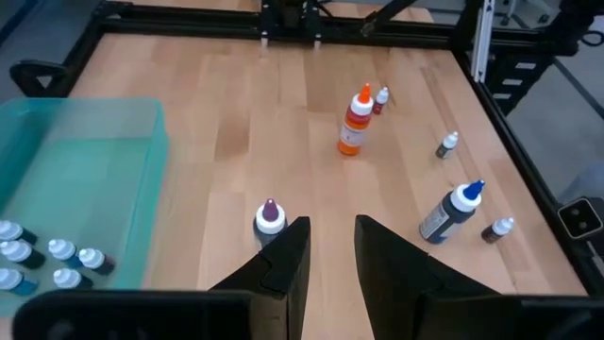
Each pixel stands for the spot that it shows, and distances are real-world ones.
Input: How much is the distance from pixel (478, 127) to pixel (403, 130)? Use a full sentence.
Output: The vector from pixel (478, 127) to pixel (403, 130) has a length of 0.143 metres.
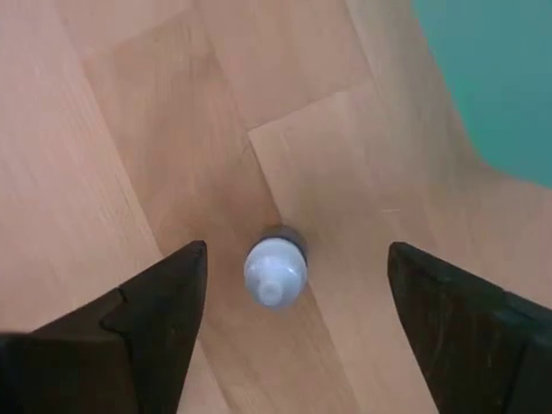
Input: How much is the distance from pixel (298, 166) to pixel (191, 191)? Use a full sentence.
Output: The vector from pixel (298, 166) to pixel (191, 191) has a length of 0.041 metres.
